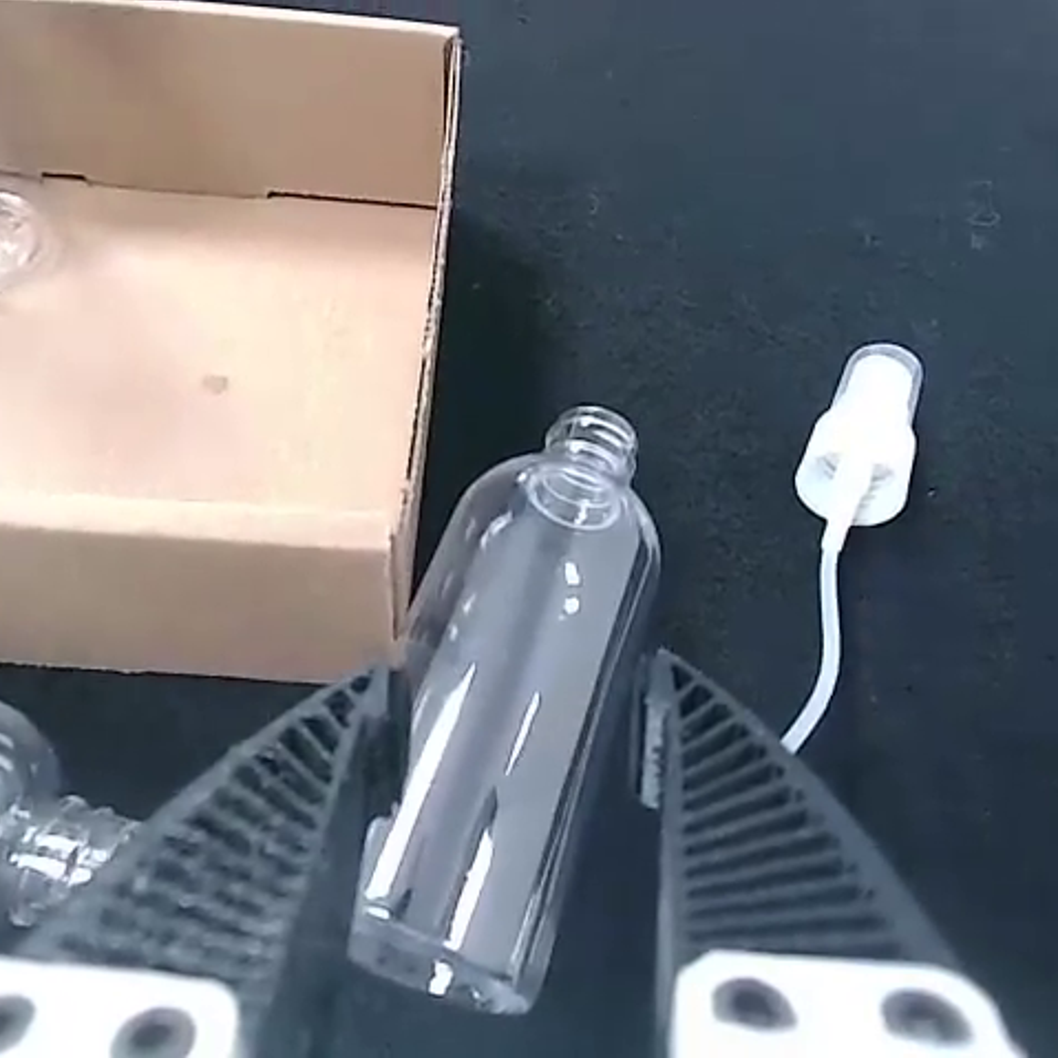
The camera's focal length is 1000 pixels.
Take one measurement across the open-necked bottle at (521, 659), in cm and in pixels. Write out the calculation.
Physical size ≈ 11.1 cm
Edges: (445, 998), (579, 407)
Size in the image = sqrt((579 - 445)^2 + (998 - 407)^2) = 606 px
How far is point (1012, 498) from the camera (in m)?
0.231
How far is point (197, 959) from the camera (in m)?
0.086
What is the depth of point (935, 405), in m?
0.247
